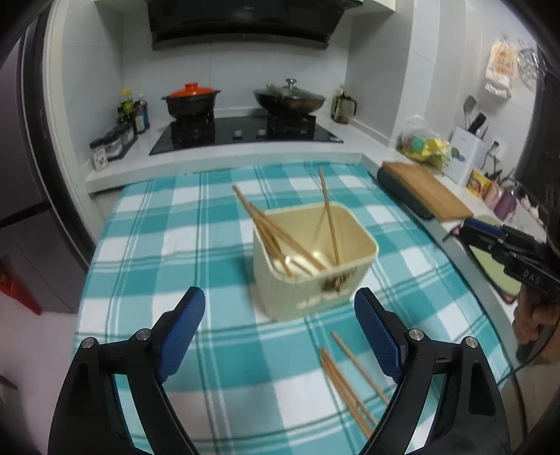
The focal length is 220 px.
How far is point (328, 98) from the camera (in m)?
1.10
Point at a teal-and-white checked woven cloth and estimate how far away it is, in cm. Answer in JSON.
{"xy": [249, 387], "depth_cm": 24.0}
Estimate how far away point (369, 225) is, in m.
0.52
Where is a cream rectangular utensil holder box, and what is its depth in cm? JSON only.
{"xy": [302, 294], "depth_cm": 26.7}
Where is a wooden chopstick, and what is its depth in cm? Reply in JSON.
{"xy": [345, 348], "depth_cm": 28.8}
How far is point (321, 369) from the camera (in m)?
0.27
